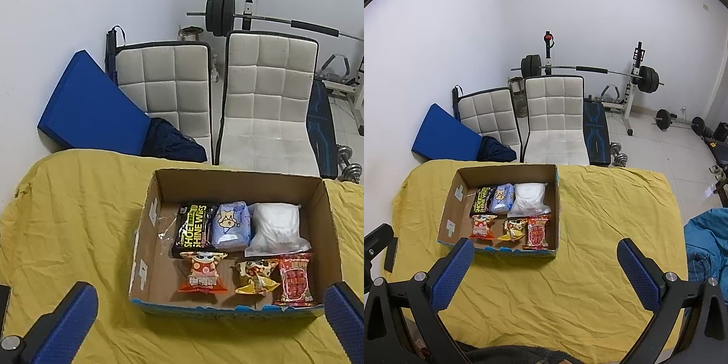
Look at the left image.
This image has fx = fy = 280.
**Does the light blue pack at (231, 224) measure less than 0.1m from side to side? Answer in JSON.**
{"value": true}

**Depth reading at the red snack bag at (295, 279) in m? Answer in JSON.**
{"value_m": 0.473}

**Pick the nearer of the white bag at (276, 228) and the weight bench at (318, 129). Answer in JSON.**
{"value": "white bag"}

**Which lies at the greater depth: the black wipes pack at (192, 230) or the orange snack bag at (203, 272)? Answer in JSON.**
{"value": "black wipes pack"}

